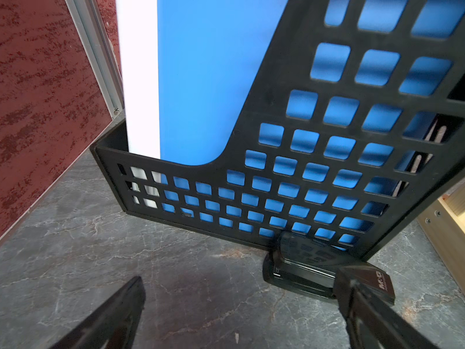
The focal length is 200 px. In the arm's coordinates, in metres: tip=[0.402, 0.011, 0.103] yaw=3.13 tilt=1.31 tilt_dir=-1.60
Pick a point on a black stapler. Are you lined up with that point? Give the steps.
Black stapler: at (302, 265)
Going straight down, the gripper lands at: (233, 332)
Error right in the picture: about 0.052 m
Error up in the picture: about 0.032 m
Picture right, in the arm's axes = (cos(yaw), sin(yaw)) = (cos(3.13), sin(3.13)) = (-1.000, 0.012)
Picture up, in the arm's axes = (-sin(yaw), cos(yaw)) = (-0.012, -1.000)
Move = error right * picture right + error up * picture up = 0.052 * (-1.000, 0.012) + 0.032 * (-0.012, -1.000) = (-0.052, -0.031) m
New position = tip + move = (0.402, 0.011) + (-0.052, -0.031) = (0.350, -0.020) m
Distance to move = sqrt((-0.052)^2 + (-0.031)^2) = 0.061 m
Lined up (within 0.02 m)? 0.061 >= 0.02, so no
